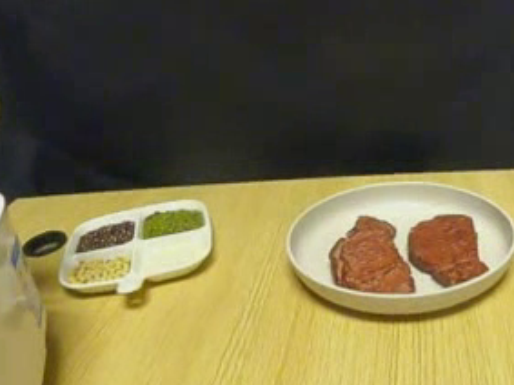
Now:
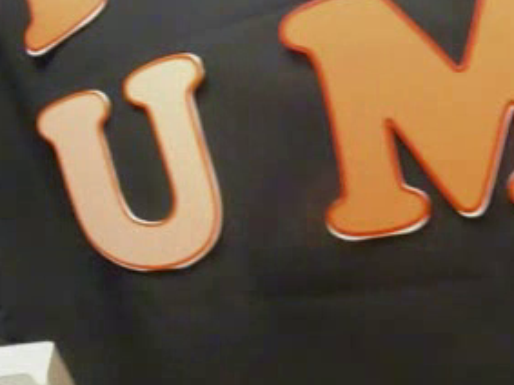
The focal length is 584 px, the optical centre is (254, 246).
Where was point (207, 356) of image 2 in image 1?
[83, 49]
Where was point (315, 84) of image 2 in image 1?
out of view
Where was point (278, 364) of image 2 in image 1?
[153, 46]
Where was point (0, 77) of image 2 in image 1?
out of view
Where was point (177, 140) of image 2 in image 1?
out of view
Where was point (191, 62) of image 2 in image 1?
out of view
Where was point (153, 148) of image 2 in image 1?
out of view
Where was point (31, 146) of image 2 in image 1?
out of view
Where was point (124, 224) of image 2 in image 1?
out of view
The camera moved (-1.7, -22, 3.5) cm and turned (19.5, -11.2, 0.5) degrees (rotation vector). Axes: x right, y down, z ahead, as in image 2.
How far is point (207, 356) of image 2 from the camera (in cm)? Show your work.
Same point in image 1: (83, 49)
Lens distortion: too large to triangulate
Estimated depth ≈ 83.9 cm
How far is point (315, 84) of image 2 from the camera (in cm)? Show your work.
Same point in image 1: out of view, so can't triangulate
Estimated depth ≈ 64.2 cm
